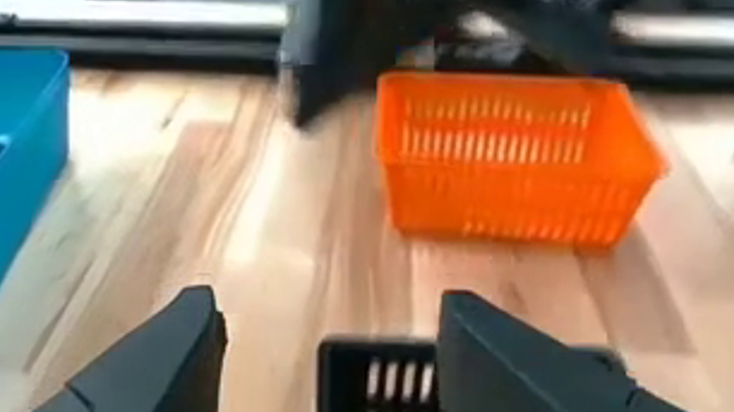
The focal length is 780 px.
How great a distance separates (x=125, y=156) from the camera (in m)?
0.52

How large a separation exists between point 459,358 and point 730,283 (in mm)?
385

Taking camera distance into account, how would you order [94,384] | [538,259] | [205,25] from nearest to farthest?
[94,384] < [538,259] < [205,25]

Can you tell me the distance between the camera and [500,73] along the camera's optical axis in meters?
0.64

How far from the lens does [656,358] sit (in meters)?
0.38

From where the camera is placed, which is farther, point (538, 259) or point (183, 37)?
point (183, 37)

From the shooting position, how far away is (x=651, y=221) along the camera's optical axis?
1.582ft

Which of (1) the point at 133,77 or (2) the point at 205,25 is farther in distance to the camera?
(2) the point at 205,25

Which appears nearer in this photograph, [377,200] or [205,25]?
[377,200]

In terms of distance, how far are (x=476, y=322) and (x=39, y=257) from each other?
1.240 feet

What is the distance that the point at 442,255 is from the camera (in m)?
0.44

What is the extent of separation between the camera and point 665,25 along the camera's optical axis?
2.382 ft

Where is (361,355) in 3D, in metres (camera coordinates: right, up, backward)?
(-0.003, -0.057, -0.297)

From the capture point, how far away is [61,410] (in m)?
0.07

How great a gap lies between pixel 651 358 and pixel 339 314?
5.79 inches

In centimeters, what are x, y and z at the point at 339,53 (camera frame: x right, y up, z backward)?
(-1.2, 6.3, -32.1)

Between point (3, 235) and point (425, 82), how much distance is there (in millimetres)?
276

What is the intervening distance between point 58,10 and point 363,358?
22.99 inches

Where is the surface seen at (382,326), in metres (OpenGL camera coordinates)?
(0.007, -0.059, -0.387)

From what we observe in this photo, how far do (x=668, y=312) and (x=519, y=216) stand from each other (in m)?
0.09

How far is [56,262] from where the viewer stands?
41.6cm

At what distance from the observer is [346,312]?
39.6 centimetres

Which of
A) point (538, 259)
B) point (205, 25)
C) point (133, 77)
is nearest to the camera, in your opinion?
point (538, 259)
